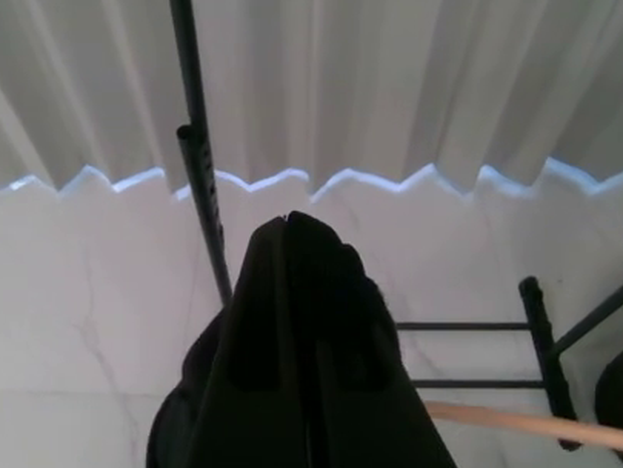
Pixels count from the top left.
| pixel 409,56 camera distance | 1160 mm. |
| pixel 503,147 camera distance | 1413 mm. |
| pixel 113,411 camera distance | 1078 mm. |
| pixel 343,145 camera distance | 1396 mm. |
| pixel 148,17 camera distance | 1032 mm. |
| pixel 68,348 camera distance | 1146 mm. |
